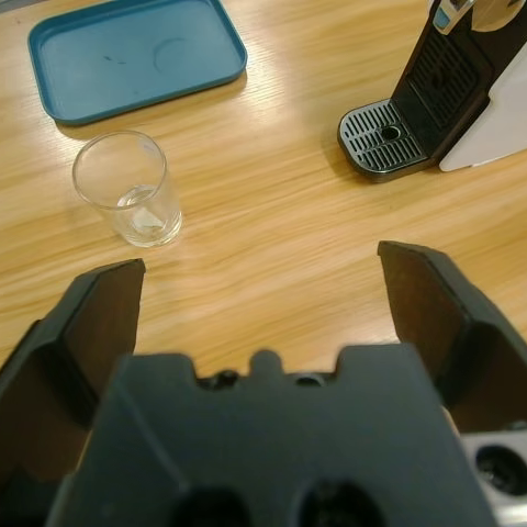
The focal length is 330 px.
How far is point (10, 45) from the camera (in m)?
0.389
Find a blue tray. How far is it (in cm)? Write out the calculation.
Position in the image: (109, 59)
Opposite edges: (36, 79), (230, 23)
Span in the image = √((230 - 36)² + (79 - 23)²) = 202 px
Real span ≈ 24.1 cm
Depth = focal length · real span / span in the image = 330 · 24.1 / 202 = 39.4 cm
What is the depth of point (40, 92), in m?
0.358
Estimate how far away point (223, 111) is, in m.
0.374
